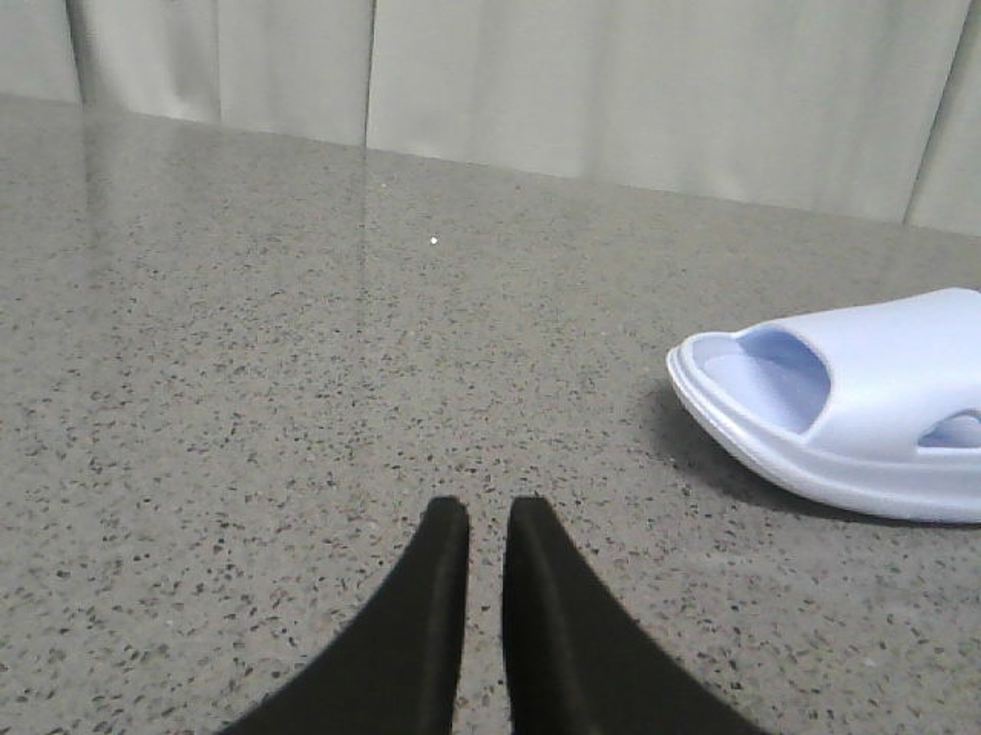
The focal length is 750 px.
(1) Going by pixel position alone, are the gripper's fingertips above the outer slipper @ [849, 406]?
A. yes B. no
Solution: B. no
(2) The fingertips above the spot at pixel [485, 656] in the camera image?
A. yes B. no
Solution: A. yes
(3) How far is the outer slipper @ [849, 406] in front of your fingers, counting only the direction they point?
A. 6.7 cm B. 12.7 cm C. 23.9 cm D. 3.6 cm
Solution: B. 12.7 cm
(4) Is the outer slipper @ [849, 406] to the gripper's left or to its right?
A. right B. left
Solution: A. right
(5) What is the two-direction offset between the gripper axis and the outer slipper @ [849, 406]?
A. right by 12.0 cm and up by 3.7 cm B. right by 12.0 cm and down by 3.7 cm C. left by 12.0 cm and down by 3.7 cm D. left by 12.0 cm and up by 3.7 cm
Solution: B. right by 12.0 cm and down by 3.7 cm
